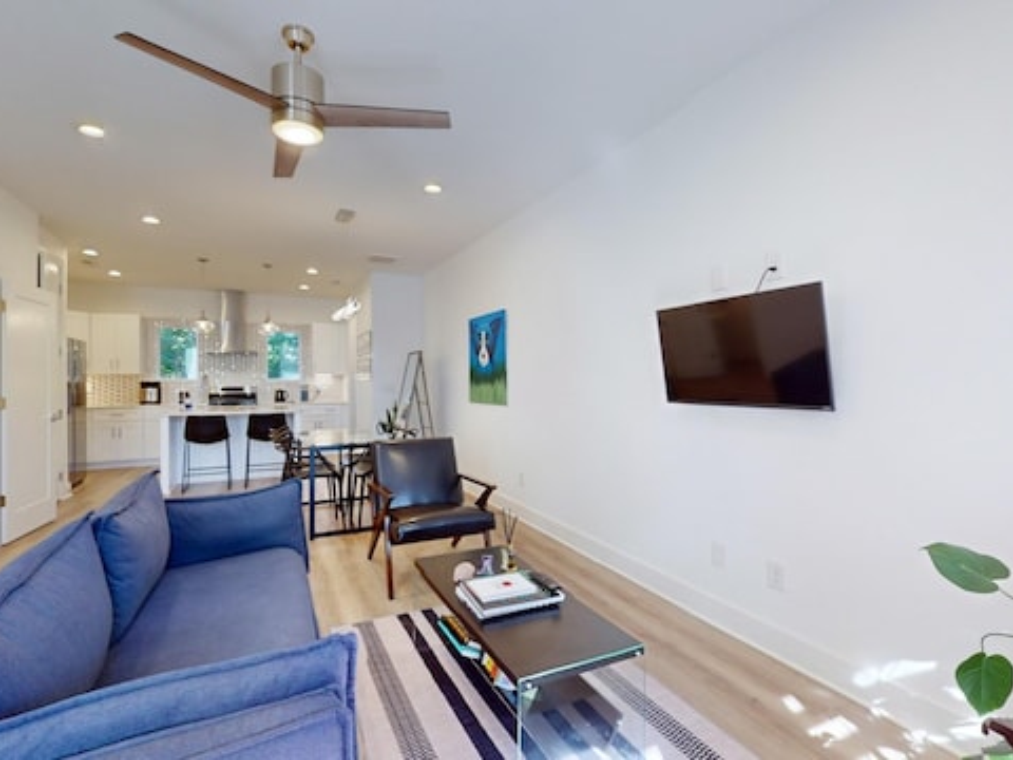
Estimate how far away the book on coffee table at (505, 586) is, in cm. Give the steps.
Edges: (467, 592), (534, 582)
Physical size: about 26.6 cm
Apparent size = sqrt((534 - 467)^2 + (592 - 582)^2) = 68 px
Focal length: about 530 px
Distance from the camera = focal length * physical size / apparent size = 530 * 26.6 / 68 = 207.3 cm
